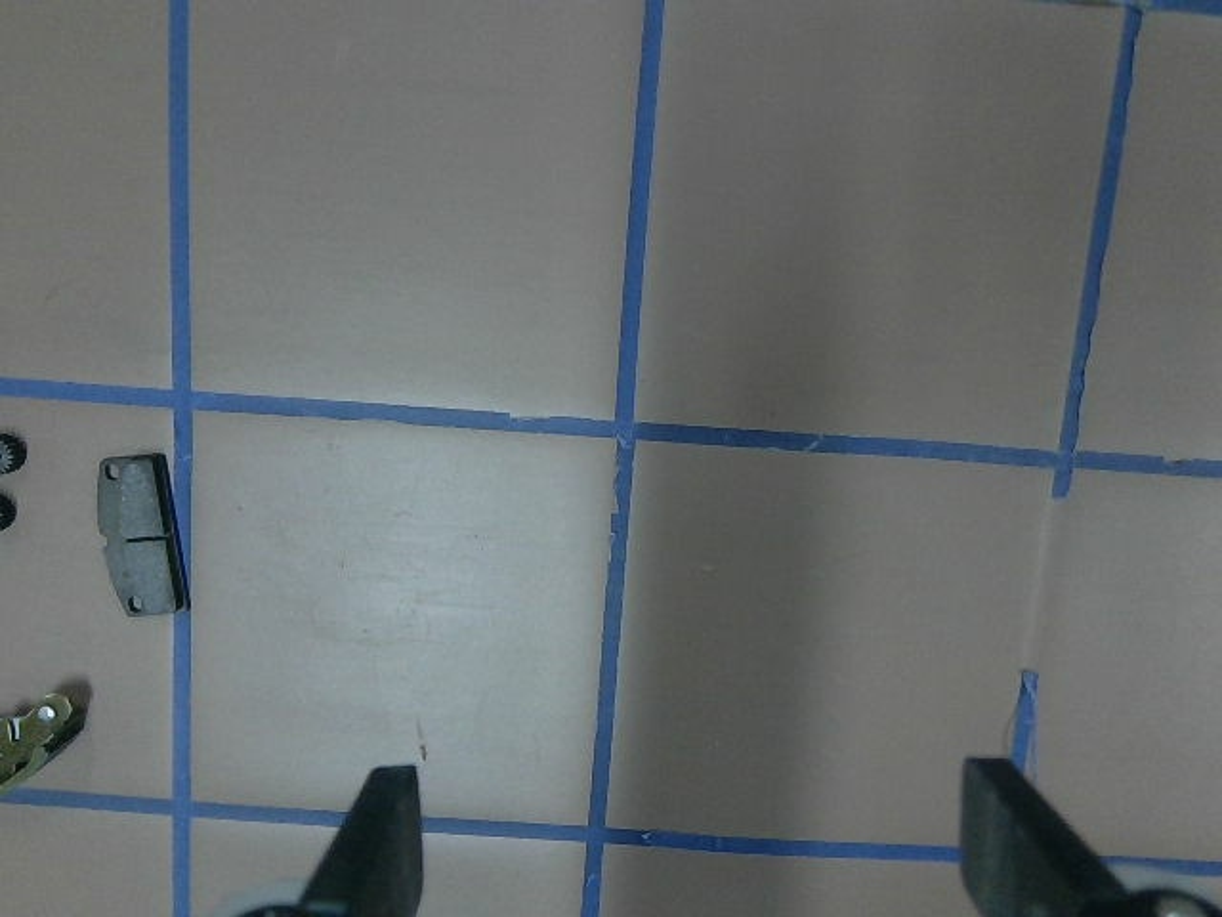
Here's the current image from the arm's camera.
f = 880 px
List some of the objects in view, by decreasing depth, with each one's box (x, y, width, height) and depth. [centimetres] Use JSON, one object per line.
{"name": "metal bracket", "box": [0, 693, 86, 102], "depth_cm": 48.1}
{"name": "metal bracket", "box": [97, 455, 92, 162], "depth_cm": 47.9}
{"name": "small black gear", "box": [0, 434, 27, 40], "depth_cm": 47.3}

